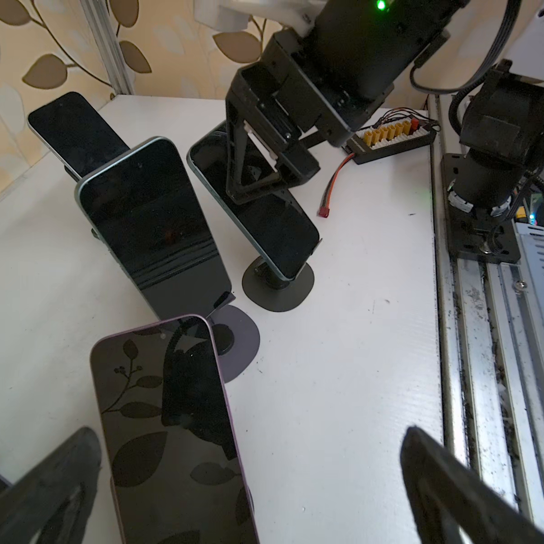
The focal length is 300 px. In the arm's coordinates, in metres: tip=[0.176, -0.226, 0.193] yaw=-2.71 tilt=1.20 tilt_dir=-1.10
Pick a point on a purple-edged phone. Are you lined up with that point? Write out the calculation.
Purple-edged phone: at (181, 493)
Going straight down, the gripper lands at: (277, 510)
Error right in the image ≈ -0.048 m
Error up in the image ≈ -0.002 m
Image right, in the arm's axes = (cos(yaw), sin(yaw)) = (cos(-2.71), sin(-2.71)) = (-0.908, -0.418)
Image up, in the arm's axes = (-sin(yaw), cos(yaw)) = (0.418, -0.908)
Move = error right × image right + error up × image up = -0.048 × (-0.908, -0.418) + (-0.002) × (0.418, -0.908) = (0.043, 0.022) m
New position = tip + move = (0.176, -0.226) + (0.043, 0.022) = (0.219, -0.204) m
Length of the move = √(0.043² + 0.022²) = 0.048 m
Lined up (within 0.02 m)? 0.048 ≥ 0.02, so no
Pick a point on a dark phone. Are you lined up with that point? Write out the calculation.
Dark phone: at (138, 201)
Going straight down, the gripper lands at: (277, 510)
Error right in the image ≈ -0.075 m
Error up in the image ≈ 0.138 m
Image right, in the arm's axes = (cos(yaw), sin(yaw)) = (cos(-2.71), sin(-2.71)) = (-0.908, -0.418)
Image up, in the arm's axes = (-sin(yaw), cos(yaw)) = (0.418, -0.908)
Move = error right × image right + error up × image up = -0.075 × (-0.908, -0.418) + 0.138 × (0.418, -0.908) = (0.126, -0.094) m
New position = tip + move = (0.176, -0.226) + (0.126, -0.094) = (0.302, -0.320) m
Length of the move = √(0.126² + (-0.094)²) = 0.157 m
Lined up (within 0.02 m)? 0.157 ≥ 0.02, so no
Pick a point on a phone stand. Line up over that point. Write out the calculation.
Phone stand: at (274, 293)
Going straight down, the gripper lands at: (277, 510)
Error right in the image ≈ 0.008 m
Error up in the image ≈ 0.187 m
Image right, in the arm's axes = (cos(yaw), sin(yaw)) = (cos(-2.71), sin(-2.71)) = (-0.908, -0.418)
Image up, in the arm's axes = (-sin(yaw), cos(yaw)) = (0.418, -0.908)
Move = error right × image right + error up × image up = 0.008 × (-0.908, -0.418) + 0.187 × (0.418, -0.908) = (0.071, -0.173) m
New position = tip + move = (0.176, -0.226) + (0.071, -0.173) = (0.247, -0.399) m
Length of the move = √(0.071² + (-0.173)²) = 0.187 m
Lined up to begin with (within 0.02 m)? 0.187 ≥ 0.02, so no
